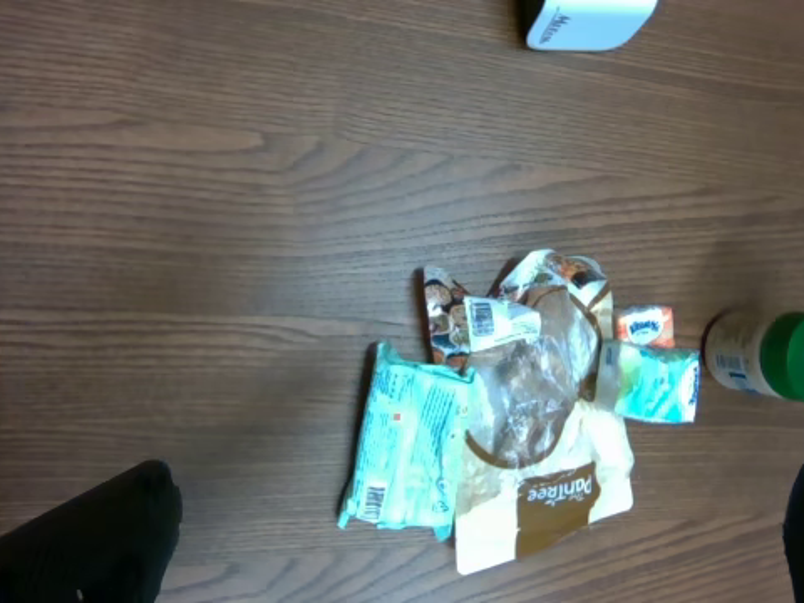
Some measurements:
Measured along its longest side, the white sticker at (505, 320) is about 4.8 centimetres.
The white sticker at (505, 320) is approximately 3.0 centimetres in width.
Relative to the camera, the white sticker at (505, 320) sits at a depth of 36.5 centimetres.
